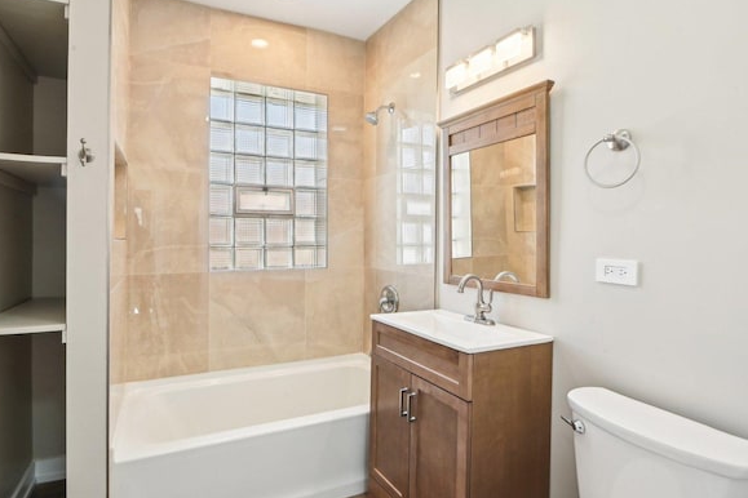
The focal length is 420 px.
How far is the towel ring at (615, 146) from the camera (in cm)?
140.3
